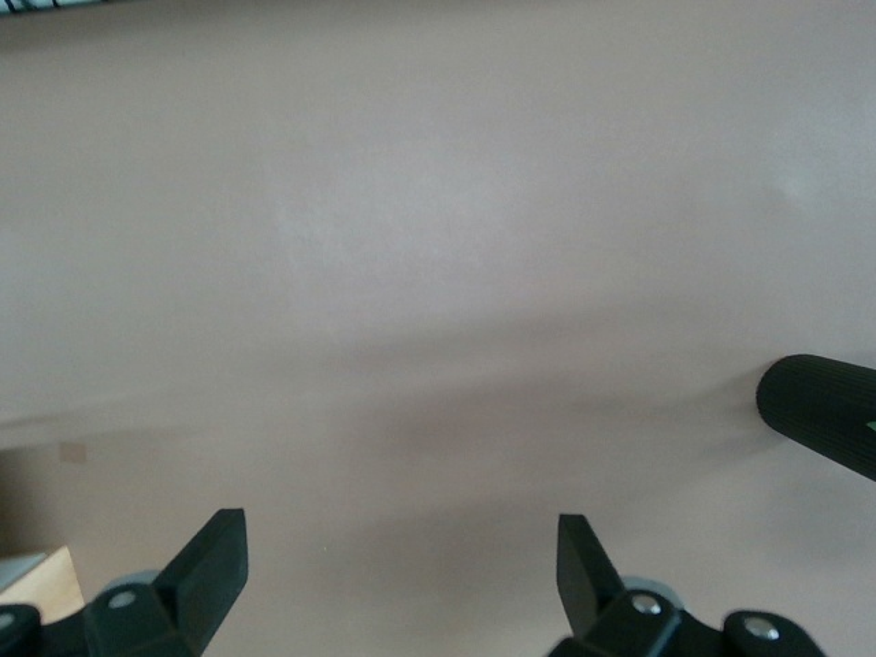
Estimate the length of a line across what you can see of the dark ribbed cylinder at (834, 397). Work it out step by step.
True span ≈ 9.3 cm
Endpoints: (809, 448), (851, 364)
Span in pixels = √((851 - 809)² + (448 - 364)²) = 94 px
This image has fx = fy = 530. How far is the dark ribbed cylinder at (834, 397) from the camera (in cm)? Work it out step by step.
Depth = focal length · true span / span in pixels = 530 · 9.3 / 94 = 52.4 cm
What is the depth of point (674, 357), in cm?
59.0
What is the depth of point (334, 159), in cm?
55.6
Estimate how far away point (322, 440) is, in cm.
59.3
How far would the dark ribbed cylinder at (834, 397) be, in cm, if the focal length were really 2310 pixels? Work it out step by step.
Depth = focal length · true span / span in pixels = 2310 · 9.3 / 94 = 228.5 cm
